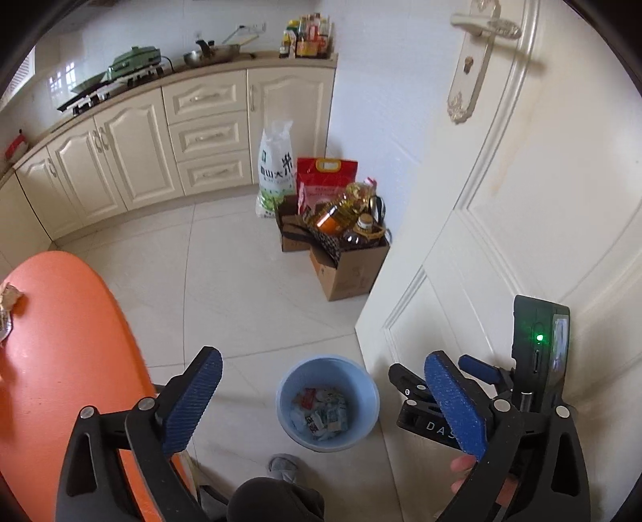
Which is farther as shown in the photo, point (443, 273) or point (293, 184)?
point (293, 184)

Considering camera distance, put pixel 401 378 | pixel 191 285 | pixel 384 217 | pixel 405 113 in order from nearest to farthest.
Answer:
pixel 401 378
pixel 405 113
pixel 384 217
pixel 191 285

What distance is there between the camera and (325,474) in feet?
2.206

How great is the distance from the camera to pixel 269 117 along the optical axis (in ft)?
3.742

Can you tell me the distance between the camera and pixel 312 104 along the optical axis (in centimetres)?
113.9

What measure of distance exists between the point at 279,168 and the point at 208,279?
0.602m

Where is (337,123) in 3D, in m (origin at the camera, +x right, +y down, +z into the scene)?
(0.075, -0.751, 1.132)

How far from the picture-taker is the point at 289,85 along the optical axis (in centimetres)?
102.4

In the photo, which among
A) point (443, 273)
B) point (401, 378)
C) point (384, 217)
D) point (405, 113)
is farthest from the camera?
point (384, 217)

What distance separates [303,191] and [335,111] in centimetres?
49.6

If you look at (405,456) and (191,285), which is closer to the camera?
(405,456)

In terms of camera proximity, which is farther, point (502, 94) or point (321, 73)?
point (321, 73)

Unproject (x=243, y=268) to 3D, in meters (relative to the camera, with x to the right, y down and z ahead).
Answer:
(-0.367, -0.030, 1.175)

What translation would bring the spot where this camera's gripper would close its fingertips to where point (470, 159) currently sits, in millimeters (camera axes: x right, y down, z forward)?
(215, -202, 176)

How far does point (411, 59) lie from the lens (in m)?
0.499

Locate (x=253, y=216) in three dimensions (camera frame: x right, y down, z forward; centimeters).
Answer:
(-38.4, -32.2, 138.7)

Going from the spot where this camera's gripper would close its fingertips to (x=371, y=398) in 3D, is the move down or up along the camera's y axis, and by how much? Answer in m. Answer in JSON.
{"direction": "down", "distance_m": 0.282}

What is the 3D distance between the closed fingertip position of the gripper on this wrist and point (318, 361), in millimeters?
632

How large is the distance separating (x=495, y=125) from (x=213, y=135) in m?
1.302

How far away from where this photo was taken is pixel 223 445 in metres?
0.702

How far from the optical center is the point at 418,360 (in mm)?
514

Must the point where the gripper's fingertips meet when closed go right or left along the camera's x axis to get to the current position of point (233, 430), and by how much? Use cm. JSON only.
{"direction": "left", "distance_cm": 30.6}

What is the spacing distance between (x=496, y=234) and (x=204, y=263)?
1.194 m

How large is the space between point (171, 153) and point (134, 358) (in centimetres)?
136.4

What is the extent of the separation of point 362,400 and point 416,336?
283 millimetres

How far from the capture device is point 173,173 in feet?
4.004

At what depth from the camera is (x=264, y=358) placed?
3.046 ft
